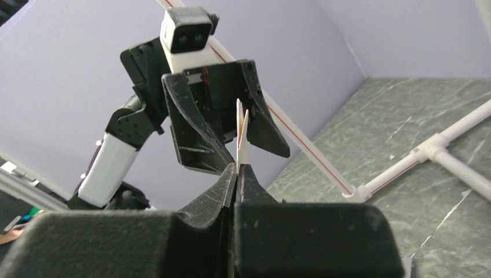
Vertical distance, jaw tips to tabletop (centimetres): 42
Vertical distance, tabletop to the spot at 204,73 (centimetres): 47
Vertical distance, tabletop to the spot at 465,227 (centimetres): 0
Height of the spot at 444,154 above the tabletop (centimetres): 3
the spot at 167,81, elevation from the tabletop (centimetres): 49
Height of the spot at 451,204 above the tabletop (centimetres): 0
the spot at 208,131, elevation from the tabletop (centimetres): 43
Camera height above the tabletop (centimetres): 49
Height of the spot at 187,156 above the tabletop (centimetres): 42
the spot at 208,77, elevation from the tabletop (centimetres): 46
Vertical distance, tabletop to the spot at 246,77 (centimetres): 43
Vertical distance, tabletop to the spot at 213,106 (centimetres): 43
